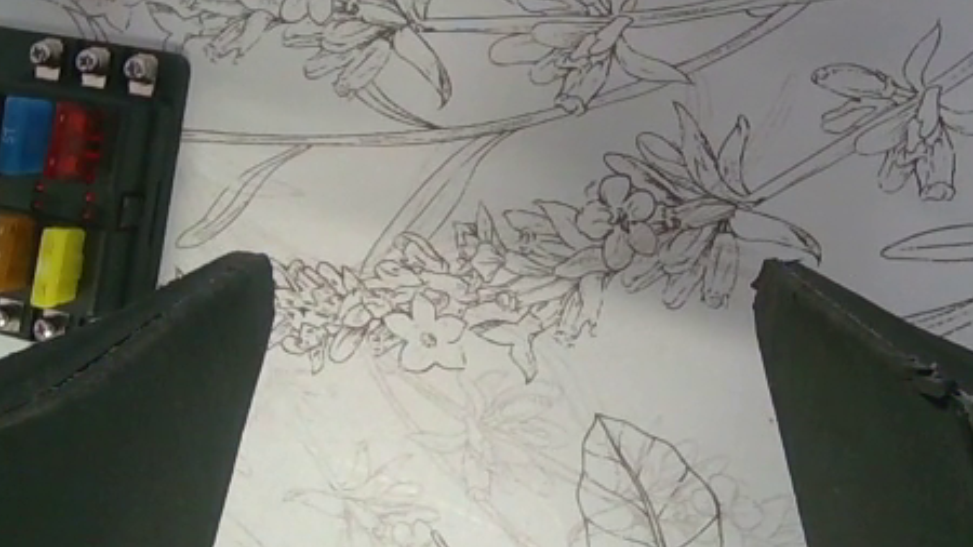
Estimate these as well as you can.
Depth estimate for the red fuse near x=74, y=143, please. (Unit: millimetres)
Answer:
212 millimetres
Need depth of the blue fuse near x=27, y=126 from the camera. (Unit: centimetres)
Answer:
20.8 centimetres
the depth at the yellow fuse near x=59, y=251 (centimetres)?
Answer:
20.6 centimetres
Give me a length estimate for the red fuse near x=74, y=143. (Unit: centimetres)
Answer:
1.8 centimetres
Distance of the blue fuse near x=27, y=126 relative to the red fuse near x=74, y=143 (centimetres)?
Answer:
1.1 centimetres
